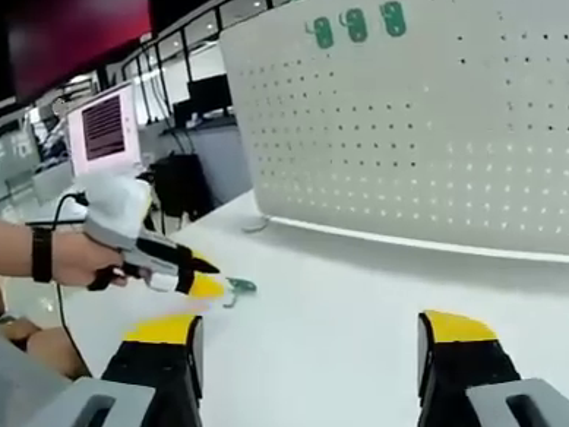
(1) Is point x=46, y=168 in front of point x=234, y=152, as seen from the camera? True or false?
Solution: False.
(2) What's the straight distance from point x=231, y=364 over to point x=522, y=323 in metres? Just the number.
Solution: 0.314
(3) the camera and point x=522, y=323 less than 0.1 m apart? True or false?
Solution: False.
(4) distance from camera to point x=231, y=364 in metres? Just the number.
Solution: 0.307
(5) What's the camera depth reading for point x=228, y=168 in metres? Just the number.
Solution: 2.434
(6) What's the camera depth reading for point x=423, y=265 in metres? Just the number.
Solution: 0.384
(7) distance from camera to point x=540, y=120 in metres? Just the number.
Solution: 0.242
